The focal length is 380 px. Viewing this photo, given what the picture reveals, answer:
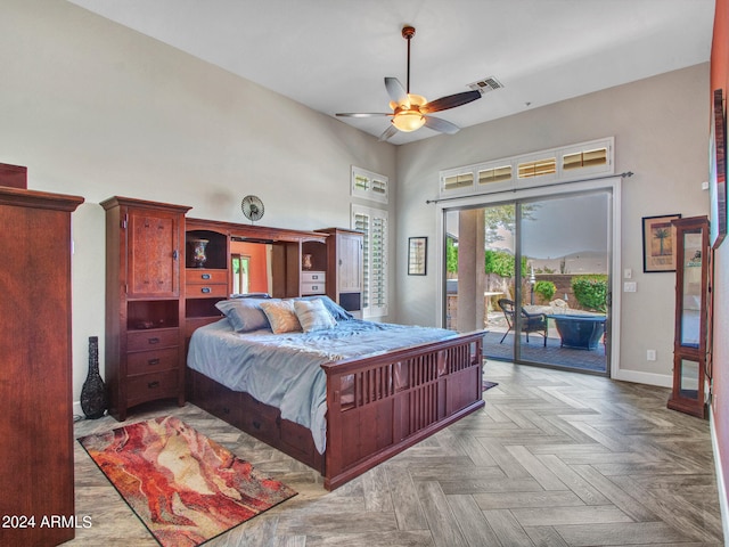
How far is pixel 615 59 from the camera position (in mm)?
4031

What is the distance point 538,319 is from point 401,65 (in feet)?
12.3

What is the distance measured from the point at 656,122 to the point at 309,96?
161 inches

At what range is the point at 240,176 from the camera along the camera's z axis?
452 centimetres

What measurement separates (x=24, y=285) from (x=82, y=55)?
2.84 m

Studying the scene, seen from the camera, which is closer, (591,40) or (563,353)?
(591,40)

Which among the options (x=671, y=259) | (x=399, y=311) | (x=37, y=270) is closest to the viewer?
(x=37, y=270)

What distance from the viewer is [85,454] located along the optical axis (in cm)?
265

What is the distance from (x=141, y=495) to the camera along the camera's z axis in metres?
2.15

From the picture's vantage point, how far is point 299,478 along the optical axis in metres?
2.37

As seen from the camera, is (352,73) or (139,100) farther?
(352,73)

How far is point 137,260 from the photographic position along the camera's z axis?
10.8 ft

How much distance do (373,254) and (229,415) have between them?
11.9 feet

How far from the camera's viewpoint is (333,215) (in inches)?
221

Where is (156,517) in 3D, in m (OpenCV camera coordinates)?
(-1.06, 1.25, 1.95)

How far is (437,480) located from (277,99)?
15.1 feet

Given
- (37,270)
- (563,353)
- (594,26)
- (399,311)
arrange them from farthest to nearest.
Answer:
(399,311) → (563,353) → (594,26) → (37,270)

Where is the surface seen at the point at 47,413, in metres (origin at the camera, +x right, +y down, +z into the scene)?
(-1.39, 0.61, 1.67)

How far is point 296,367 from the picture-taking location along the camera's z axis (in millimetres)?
2549

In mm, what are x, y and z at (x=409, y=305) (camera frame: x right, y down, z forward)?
(767, 553, 6504)

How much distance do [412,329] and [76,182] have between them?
10.9 ft

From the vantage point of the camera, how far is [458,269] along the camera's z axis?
6.22 metres

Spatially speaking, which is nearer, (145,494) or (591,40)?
(145,494)
